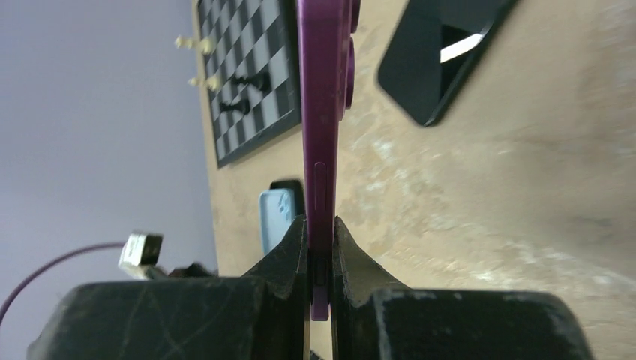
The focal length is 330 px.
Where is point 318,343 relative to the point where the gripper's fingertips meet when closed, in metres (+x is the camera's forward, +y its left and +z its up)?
(-0.057, 0.000, -0.019)

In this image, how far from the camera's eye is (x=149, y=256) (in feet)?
1.369

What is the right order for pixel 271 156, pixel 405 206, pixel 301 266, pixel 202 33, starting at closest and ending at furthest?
pixel 301 266
pixel 405 206
pixel 271 156
pixel 202 33

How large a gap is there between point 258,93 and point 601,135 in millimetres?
352

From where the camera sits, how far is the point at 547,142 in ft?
0.554

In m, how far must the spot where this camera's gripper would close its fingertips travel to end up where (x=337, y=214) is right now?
0.185

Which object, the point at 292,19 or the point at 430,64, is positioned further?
the point at 292,19

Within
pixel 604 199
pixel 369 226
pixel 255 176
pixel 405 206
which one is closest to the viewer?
pixel 604 199

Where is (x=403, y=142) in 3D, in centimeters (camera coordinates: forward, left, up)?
(25.0, -6.1, 3.2)

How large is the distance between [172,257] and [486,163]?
2.428 ft

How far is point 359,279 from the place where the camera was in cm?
7.8

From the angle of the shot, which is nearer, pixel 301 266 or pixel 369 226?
pixel 301 266

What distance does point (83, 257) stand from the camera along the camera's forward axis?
0.660 meters

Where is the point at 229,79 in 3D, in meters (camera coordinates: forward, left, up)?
(0.498, 0.146, 0.161)

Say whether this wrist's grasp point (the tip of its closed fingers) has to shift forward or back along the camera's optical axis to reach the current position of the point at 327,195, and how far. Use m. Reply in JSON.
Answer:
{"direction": "back", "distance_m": 0.060}

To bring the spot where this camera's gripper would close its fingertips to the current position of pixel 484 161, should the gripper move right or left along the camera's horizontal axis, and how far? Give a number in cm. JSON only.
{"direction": "right", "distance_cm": 10.0}

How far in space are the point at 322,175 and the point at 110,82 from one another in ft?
2.588

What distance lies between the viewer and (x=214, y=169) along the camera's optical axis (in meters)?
0.697

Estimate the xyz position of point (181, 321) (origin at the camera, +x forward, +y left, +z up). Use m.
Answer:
(0.032, 0.014, -0.013)

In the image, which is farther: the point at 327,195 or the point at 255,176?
the point at 255,176

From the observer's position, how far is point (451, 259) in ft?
0.740

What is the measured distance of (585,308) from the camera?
0.162m

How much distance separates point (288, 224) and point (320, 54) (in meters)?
0.347

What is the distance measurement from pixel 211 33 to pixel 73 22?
34.7 cm

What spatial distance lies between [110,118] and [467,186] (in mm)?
741

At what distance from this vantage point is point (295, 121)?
1.131 feet

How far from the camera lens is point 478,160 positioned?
202mm
